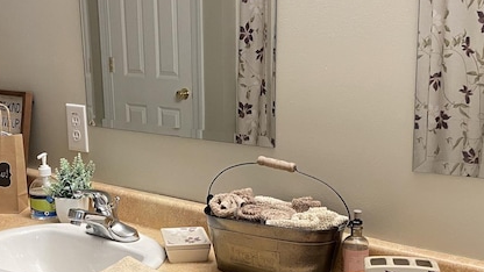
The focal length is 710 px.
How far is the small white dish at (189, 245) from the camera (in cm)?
142.6
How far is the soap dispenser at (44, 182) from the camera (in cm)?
171.3
